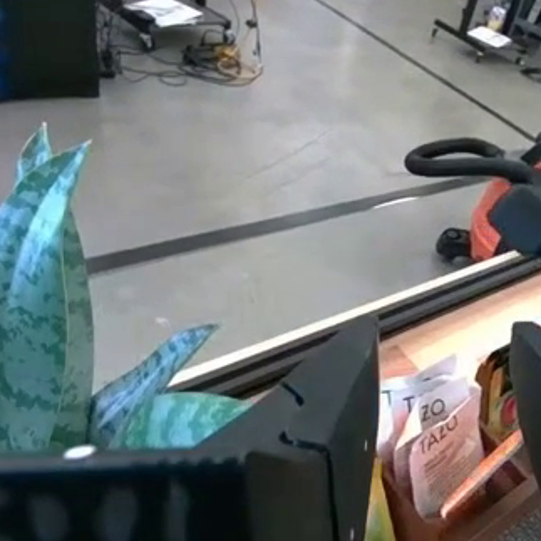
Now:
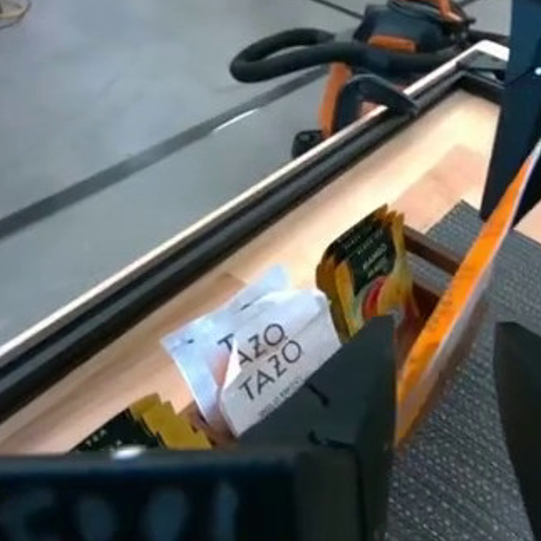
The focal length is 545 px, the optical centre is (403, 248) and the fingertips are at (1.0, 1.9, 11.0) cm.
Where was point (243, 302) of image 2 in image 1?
[426, 375]
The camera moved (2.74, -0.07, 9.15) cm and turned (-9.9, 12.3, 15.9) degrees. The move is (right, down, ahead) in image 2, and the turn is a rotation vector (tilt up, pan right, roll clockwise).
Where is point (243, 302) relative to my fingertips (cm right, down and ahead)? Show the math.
Same point in image 1: (426, 375)
Lens distortion: small
Without the rotation = (426, 375) rotated by (9.9, -12.3, -15.9) degrees = (331, 285)
Disparity in x = 331 - 243 = 88 px
Pixels from centre = 331 - 403 = -72 px
Depth = (focal length * move right - pixels from centre * move ahead) / disparity = (545 * 2.74 - (-72) * 9.15) / 88 = (1493.3 - (-658.8)) / 88 = 2152.1 / 88 = 24.5 cm
Right of the camera = (x - centre x) * depth / focal length = (243 - 403) * 24.5 / 545 = -7.2 cm
Down from the camera = (y - centre y) * depth / focal length = (302 - 248) * 24.5 / 545 = 2.4 cm
Offset = (right, down, depth) - fingertips = (-7.2, 2.4, 24.5) - (1.0, 1.9, 11.0) = (-8.2, 0.5, 13.5) cm
Is that point where the fingertips would close? no
